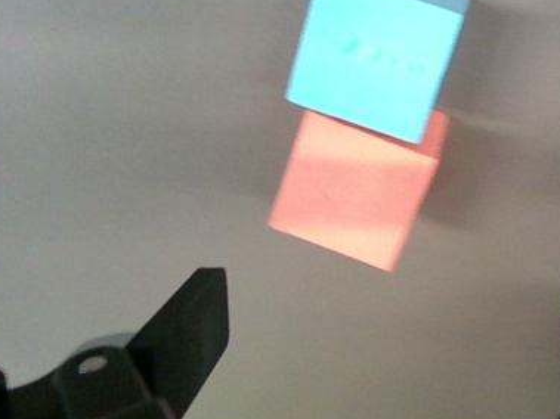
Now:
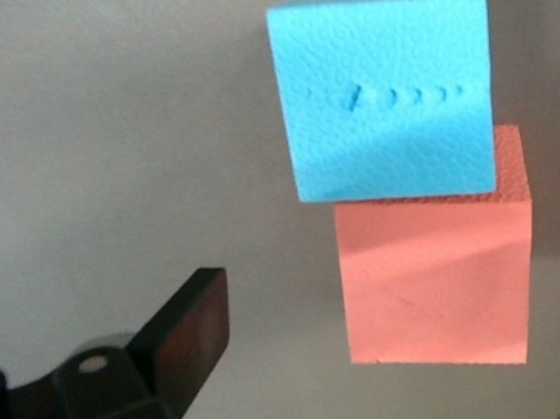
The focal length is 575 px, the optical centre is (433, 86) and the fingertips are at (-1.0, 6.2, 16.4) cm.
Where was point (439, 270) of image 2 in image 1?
[358, 183]
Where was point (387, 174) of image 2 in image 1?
[352, 105]
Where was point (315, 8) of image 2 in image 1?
out of view
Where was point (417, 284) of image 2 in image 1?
[339, 187]
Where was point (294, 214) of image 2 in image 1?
[265, 114]
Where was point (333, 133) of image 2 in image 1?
[330, 63]
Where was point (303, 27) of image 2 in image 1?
out of view
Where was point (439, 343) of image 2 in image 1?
[336, 234]
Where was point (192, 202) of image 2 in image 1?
[189, 76]
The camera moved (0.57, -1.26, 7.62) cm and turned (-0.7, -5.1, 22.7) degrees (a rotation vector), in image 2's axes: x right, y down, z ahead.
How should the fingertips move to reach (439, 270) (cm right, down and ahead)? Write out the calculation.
Same point in image 1: (358, 183)
Lens distortion: small
Without the rotation = (358, 183) rotated by (0.7, 5.1, -22.7) degrees = (450, 187)
Shift in y = 187 - 270 = -83 px
Pixels from centre = 187 - 86 = 101 px
Depth = (focal length * move down - pixels from centre * move ahead) / shift = (575 * (-1.26) - 101 * 7.62) / (-83) = (-724.5 - 769.62) / (-83) = -1494.12 / (-83) = 18.0 cm
Right of the camera = (x - centre x) * depth / focal length = (439 - 433) * 18.0 / 575 = 0.2 cm
Down from the camera = (y - centre y) * depth / focal length = (270 - 86) * 18.0 / 575 = 5.8 cm
From the fingertips = (right, down, depth) - fingertips = (0.2, 5.8, 18.0) - (-1.0, 6.2, 16.4) = (1.2, -0.4, 1.6) cm
Between the fingers? no
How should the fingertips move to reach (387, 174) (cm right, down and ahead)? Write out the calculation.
Same point in image 1: (352, 105)
Lens distortion: small
Without the rotation = (352, 105) rotated by (0.7, 5.1, -22.7) degrees = (414, 118)
Shift in y = 118 - 174 = -56 px
Pixels from centre = 118 - 86 = 32 px
Depth = (focal length * move down - pixels from centre * move ahead) / shift = (575 * (-1.26) - 32 * 7.62) / (-56) = (-724.5 - 243.84) / (-56) = -968.34 / (-56) = 17.3 cm
Right of the camera = (x - centre x) * depth / focal length = (387 - 433) * 17.3 / 575 = -1.4 cm
Down from the camera = (y - centre y) * depth / focal length = (174 - 86) * 17.3 / 575 = 2.6 cm
From the fingertips = (right, down, depth) - fingertips = (-1.4, 2.6, 17.3) - (-1.0, 6.2, 16.4) = (-0.4, -3.6, 0.9) cm
Between the fingers? no
